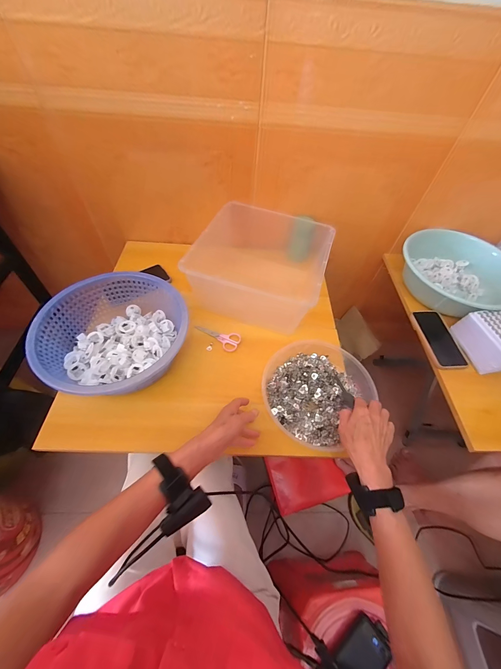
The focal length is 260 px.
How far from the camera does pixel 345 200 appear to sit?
716 millimetres

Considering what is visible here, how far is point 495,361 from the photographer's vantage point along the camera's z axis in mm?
557

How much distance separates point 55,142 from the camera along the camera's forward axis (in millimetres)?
614

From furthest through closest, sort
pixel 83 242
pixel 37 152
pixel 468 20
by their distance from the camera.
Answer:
pixel 83 242 > pixel 37 152 > pixel 468 20

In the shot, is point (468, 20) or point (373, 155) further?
point (373, 155)

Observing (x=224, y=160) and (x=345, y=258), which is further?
(x=345, y=258)

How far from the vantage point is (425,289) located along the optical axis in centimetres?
70.6

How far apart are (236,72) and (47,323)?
0.601 m

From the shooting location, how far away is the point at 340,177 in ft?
2.193

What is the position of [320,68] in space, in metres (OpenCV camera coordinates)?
(0.133, -0.505, 0.500)

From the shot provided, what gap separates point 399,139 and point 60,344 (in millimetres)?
862

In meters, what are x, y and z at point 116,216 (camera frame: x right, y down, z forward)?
(-0.395, -0.348, 0.777)

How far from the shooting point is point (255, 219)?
748mm

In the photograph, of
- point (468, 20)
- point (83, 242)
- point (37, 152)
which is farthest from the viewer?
point (83, 242)

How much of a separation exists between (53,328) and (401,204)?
2.937 feet

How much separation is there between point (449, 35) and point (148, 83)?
565 millimetres

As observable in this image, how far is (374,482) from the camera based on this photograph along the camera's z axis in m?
0.361

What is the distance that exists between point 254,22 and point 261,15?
0.014 metres

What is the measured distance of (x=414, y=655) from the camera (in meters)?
0.269

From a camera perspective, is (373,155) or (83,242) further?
(83,242)

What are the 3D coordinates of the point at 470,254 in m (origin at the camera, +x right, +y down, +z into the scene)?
(0.625, -0.228, 0.747)

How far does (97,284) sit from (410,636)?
2.356ft

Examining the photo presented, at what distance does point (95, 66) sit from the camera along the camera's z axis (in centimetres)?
50.6
